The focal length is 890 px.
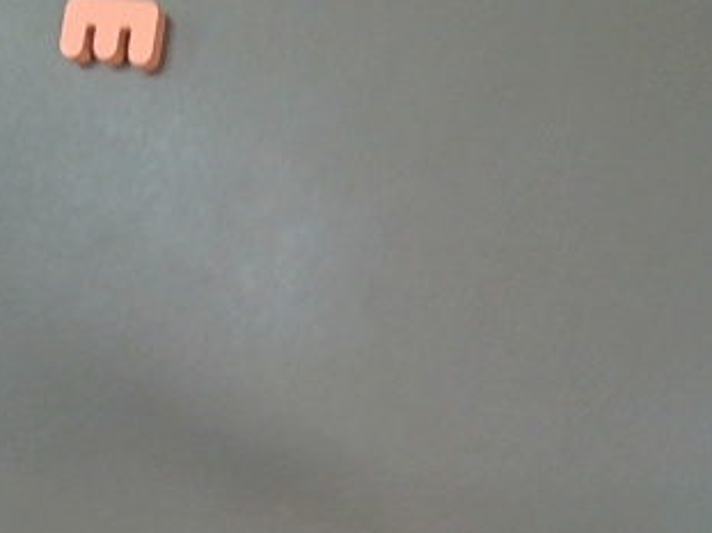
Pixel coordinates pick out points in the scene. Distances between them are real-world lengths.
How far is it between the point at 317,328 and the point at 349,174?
0.048 m

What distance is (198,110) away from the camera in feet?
0.938

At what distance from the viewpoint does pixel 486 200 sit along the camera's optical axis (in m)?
0.272

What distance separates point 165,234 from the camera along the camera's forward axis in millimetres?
282

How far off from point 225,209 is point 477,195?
78 millimetres

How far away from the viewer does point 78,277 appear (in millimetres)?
284

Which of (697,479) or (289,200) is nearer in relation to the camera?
(697,479)

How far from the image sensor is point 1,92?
0.967ft

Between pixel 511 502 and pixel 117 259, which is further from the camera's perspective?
pixel 117 259

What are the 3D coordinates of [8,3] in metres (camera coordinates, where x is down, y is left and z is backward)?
(-0.087, 0.115, -0.298)

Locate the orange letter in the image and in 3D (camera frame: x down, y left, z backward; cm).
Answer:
(115, 33), at (-7.3, 7.6, -28.5)

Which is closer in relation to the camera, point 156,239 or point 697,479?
point 697,479

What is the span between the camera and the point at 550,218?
0.269 m

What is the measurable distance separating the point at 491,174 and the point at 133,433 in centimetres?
13.6

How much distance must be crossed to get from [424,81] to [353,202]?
0.042 metres

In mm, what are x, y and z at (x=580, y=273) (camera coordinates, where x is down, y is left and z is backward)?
(3, -66, -266)

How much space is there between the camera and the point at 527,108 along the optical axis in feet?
0.899

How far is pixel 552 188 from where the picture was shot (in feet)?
0.886
